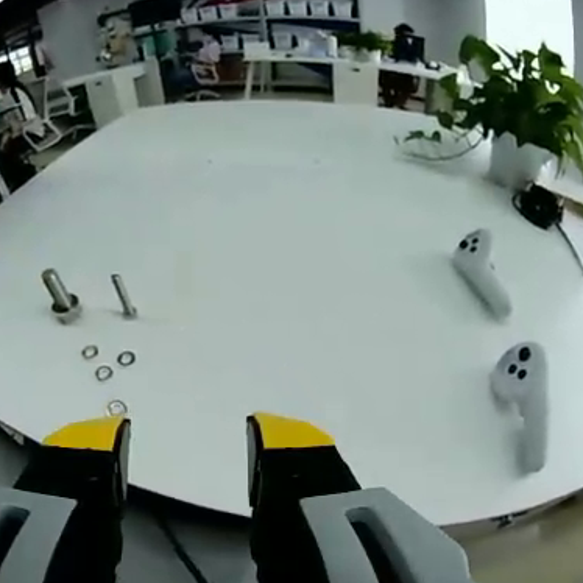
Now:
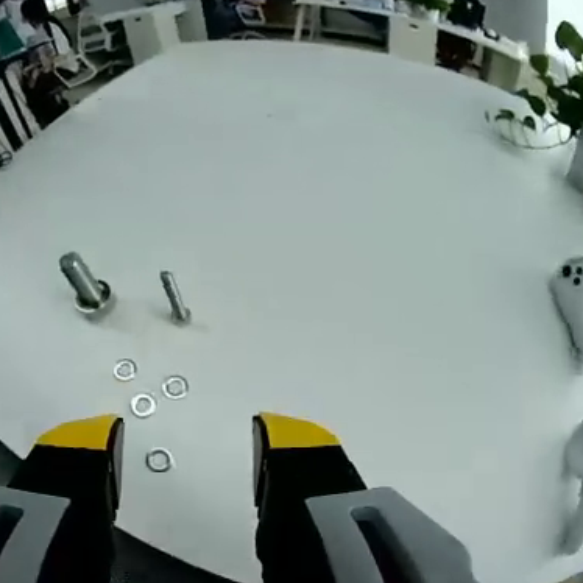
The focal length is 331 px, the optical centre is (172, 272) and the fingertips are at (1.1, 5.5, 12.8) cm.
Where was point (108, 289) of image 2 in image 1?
[76, 300]
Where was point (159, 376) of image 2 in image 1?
[116, 354]
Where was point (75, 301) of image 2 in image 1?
[51, 309]
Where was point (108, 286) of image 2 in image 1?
[76, 297]
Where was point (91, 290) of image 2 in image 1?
[63, 298]
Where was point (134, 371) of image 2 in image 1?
[97, 353]
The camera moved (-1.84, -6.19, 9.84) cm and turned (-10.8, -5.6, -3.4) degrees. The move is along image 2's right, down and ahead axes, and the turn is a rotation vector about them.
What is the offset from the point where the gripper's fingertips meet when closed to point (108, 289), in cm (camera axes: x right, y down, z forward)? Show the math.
Same point in image 1: (76, 300)
Lens distortion: small
Without the rotation = (76, 300) rotated by (10.8, 5.6, 3.4) degrees = (110, 233)
Disparity in y = 233 - 289 = -56 px
Pixels from centre = 233 - 272 = -39 px
Depth = (focal length * move down - pixels from centre * move ahead) / disparity = (331 * (-6.19) - (-39) * 9.84) / (-56) = (-2048.89 - (-383.76)) / (-56) = -1665.13 / (-56) = 29.7 cm
Right of the camera = (x - centre x) * depth / focal length = (108 - 172) * 29.7 / 331 = -5.7 cm
Down from the camera = (y - centre y) * depth / focal length = (289 - 272) * 29.7 / 331 = 1.5 cm
From the fingertips = (right, down, depth) - fingertips = (-5.7, 1.5, 29.7) - (1.1, 5.5, 12.8) = (-6.8, -4.0, 16.9) cm
Between the fingers? no
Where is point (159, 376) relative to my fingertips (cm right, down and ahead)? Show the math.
Same point in image 1: (116, 354)
Lens distortion: small
Without the rotation = (116, 354) rotated by (10.8, 5.6, 3.4) degrees = (147, 287)
Disparity in y = 287 - 376 = -89 px
Pixels from centre = 287 - 272 = 15 px
Depth = (focal length * move down - pixels from centre * move ahead) / disparity = (331 * (-6.19) - 15 * 9.84) / (-89) = (-2048.89 - 147.6) / (-89) = -2196.49 / (-89) = 24.7 cm
Right of the camera: about -1.0 cm
Down from the camera: about 8.0 cm
From the fingertips = (right, down, depth) - fingertips = (-1.0, 8.0, 24.7) - (1.1, 5.5, 12.8) = (-2.1, 2.5, 11.9) cm
Between the fingers? no
